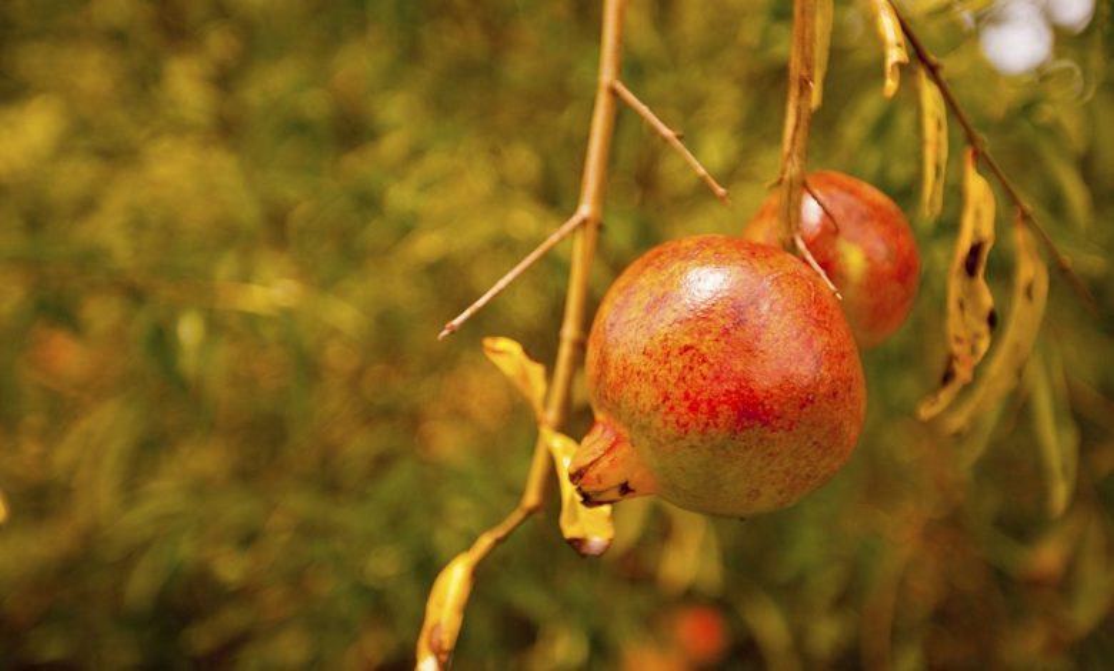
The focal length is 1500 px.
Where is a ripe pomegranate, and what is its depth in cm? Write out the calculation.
Location: (719, 381)
Edges: (570, 478), (836, 304)
Apparent size = sqrt((836 - 570)^2 + (478 - 304)^2) = 318 px
True size ≈ 8.4 cm
Depth = focal length * true size / apparent size = 1500 * 8.4 / 318 = 39.6 cm
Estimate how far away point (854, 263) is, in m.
0.461
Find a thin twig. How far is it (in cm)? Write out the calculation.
Location: (514, 273)
Edges: (437, 339), (584, 213)
Apparent size = sqrt((584 - 437)^2 + (339 - 213)^2) = 194 px
True size ≈ 5.6 cm
Depth = focal length * true size / apparent size = 1500 * 5.6 / 194 = 43.3 cm
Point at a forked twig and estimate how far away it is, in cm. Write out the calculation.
Location: (670, 139)
Edges: (614, 82), (730, 200)
Apparent size = sqrt((730 - 614)^2 + (200 - 82)^2) = 165 px
True size ≈ 4.8 cm
Depth = focal length * true size / apparent size = 1500 * 4.8 / 165 = 43.6 cm
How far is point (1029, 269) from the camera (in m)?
0.500
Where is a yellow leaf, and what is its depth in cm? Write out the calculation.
Location: (966, 291)
Edges: (943, 409), (974, 154)
Apparent size = sqrt((974 - 943)^2 + (409 - 154)^2) = 257 px
True size ≈ 7.7 cm
Depth = focal length * true size / apparent size = 1500 * 7.7 / 257 = 44.9 cm
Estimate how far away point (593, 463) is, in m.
0.410
